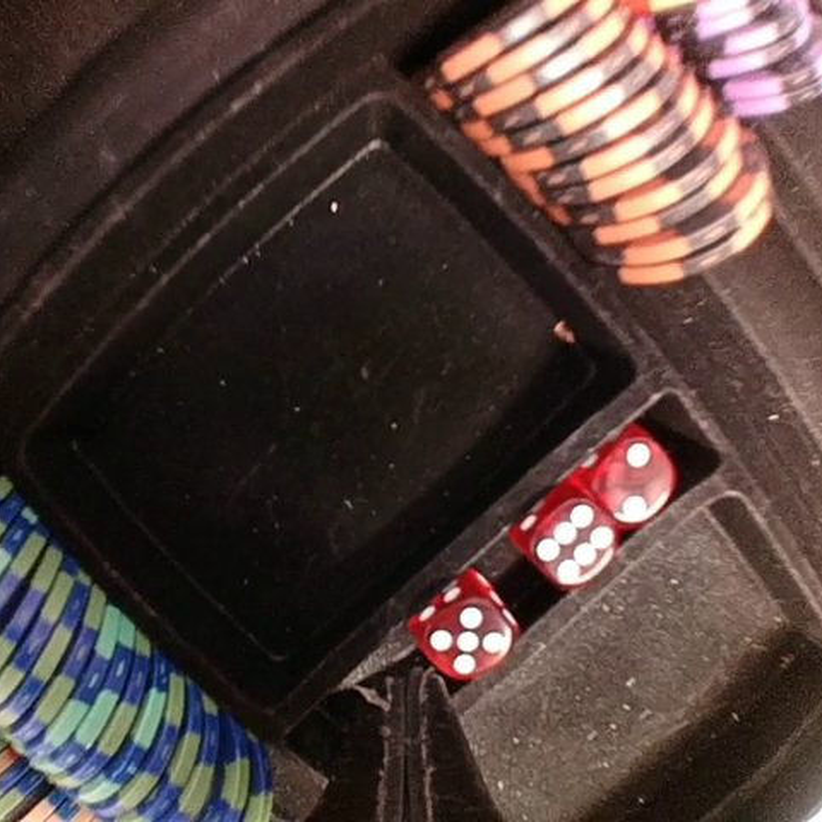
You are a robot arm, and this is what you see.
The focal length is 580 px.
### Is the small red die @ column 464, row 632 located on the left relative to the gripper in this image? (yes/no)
No.

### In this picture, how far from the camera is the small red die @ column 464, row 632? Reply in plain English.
Roughly 10.2cm.

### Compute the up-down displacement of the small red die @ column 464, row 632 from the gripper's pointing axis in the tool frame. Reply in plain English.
0.5cm up in the wrist view.

